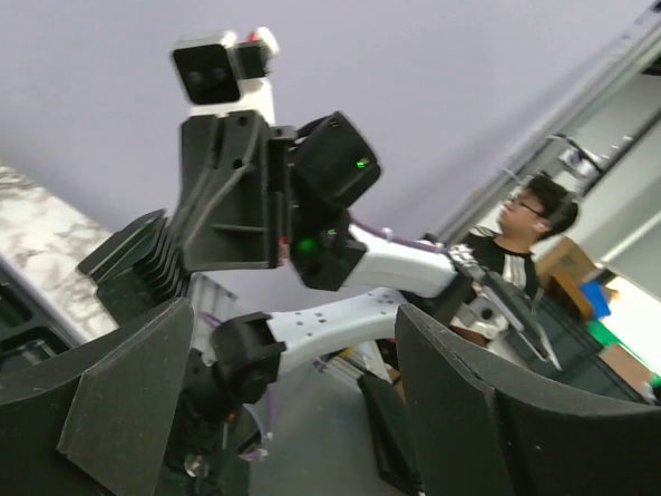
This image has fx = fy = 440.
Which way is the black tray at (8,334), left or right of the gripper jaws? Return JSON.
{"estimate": "left"}
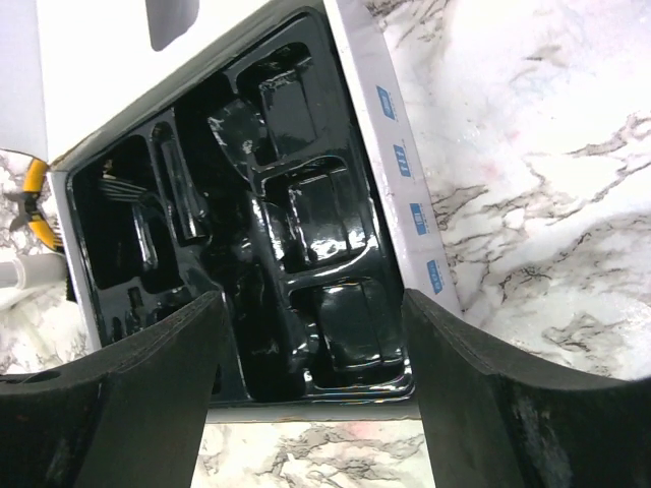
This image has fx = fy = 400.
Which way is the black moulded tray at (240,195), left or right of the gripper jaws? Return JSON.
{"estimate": "left"}
